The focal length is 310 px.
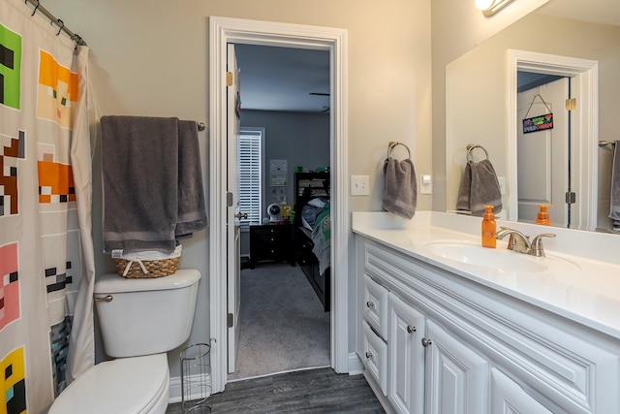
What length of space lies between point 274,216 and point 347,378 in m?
3.20

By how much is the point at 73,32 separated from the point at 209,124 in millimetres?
754

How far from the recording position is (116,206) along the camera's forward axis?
142cm

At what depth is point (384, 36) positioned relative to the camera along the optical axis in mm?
1860

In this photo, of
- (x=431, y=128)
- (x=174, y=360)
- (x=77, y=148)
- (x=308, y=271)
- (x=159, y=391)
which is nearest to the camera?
(x=159, y=391)

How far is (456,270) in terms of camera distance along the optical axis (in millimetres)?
919

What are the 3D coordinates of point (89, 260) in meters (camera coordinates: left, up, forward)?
(0.97, -0.23, 1.37)

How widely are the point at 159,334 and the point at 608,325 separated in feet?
5.21

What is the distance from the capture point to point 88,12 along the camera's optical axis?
59.8 inches

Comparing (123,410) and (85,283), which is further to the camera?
(85,283)

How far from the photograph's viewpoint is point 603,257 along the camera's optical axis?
106 cm

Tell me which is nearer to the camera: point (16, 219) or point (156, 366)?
point (16, 219)

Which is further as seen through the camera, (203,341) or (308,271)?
(308,271)

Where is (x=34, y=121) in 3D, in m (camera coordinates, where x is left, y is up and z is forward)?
(1.00, 0.31, 1.13)

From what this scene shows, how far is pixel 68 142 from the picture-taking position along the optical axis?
4.45ft

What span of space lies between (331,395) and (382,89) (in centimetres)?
176

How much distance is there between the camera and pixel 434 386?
108 cm

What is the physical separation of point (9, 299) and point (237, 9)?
1.62 m

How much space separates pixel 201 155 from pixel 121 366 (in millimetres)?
1015

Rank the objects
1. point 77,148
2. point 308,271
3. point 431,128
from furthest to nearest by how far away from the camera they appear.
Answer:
point 308,271, point 431,128, point 77,148

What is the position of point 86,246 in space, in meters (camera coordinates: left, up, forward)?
(0.98, -0.17, 1.37)

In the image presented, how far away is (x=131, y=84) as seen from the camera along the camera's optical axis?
157cm

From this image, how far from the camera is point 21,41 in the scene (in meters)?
1.08
